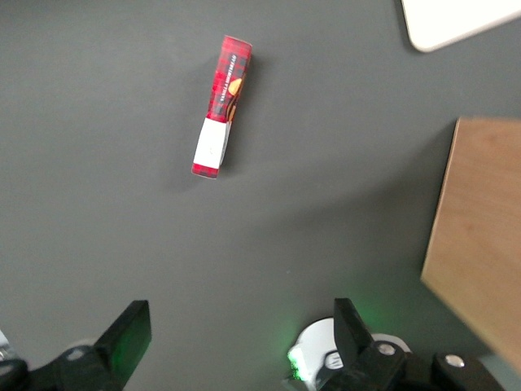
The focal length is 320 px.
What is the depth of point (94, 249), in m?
0.638
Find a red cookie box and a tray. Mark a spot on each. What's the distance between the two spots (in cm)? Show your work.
Red cookie box: at (222, 106), depth ≈ 47.1 cm
Tray: at (456, 21), depth ≈ 54.6 cm
Gap in the image plane ≈ 43.1 cm
Depth gap = 54.6 − 47.1 = 7.5 cm
Straight-line distance = √(gap in the image plane² + depth gap²) = √(43.1² + 7.5²) = 43.7 cm
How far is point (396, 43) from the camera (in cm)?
55.7
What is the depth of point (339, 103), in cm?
58.2
